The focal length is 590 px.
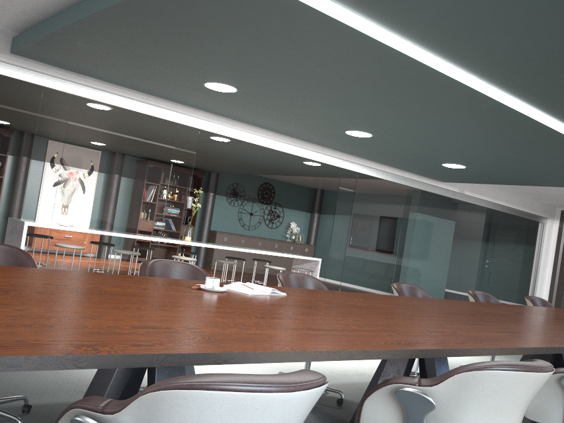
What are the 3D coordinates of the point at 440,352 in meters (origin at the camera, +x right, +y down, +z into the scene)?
(0.54, 0.48, 2.02)

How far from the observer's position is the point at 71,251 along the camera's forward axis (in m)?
4.90

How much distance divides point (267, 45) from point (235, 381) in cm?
259

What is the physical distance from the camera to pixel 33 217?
4.68 m

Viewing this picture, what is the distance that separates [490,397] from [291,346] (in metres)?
0.57

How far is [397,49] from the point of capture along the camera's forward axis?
2.98 m

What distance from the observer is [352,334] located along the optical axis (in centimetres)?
202

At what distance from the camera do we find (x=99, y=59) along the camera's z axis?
4.16 metres

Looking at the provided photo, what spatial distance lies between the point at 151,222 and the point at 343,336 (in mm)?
3724

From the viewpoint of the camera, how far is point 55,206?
4.79 metres

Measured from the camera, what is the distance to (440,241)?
839cm

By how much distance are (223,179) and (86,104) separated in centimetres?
806

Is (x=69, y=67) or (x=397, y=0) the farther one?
(x=69, y=67)

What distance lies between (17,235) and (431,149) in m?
3.80

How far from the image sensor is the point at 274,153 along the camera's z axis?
774 cm

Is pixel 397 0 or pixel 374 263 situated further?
pixel 374 263

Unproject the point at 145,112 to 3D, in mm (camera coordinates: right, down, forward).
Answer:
(-1223, -893, 5243)

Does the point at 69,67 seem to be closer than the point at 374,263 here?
Yes

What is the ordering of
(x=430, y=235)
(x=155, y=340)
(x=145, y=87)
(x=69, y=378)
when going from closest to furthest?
(x=155, y=340) < (x=69, y=378) < (x=145, y=87) < (x=430, y=235)

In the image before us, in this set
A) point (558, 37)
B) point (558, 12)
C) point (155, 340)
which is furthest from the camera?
point (558, 37)

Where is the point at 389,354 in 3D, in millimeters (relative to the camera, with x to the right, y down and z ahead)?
(335, 448, 1839)

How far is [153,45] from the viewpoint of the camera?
360cm

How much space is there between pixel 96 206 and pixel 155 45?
1.92 meters
